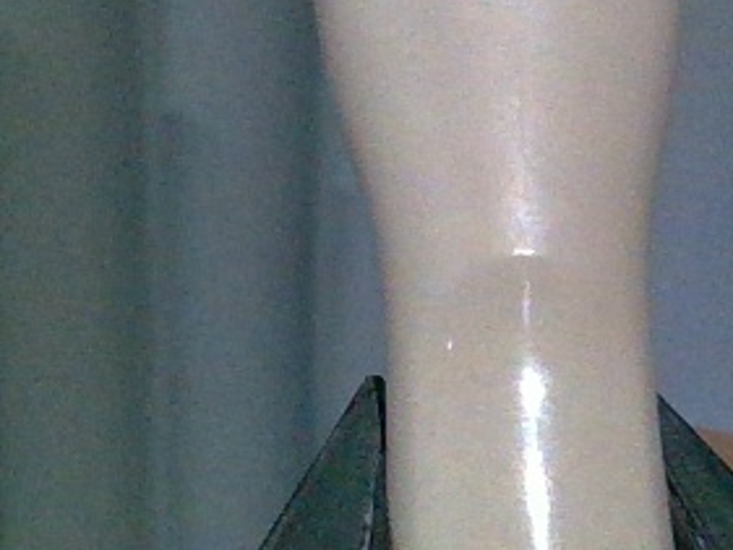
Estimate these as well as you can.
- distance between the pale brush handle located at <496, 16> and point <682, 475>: 0.04 metres
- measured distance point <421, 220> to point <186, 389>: 0.72 metres
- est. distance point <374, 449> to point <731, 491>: 0.03 metres
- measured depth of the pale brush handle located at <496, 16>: 0.09 metres
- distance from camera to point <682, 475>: 0.08 metres
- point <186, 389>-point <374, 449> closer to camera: point <374, 449>
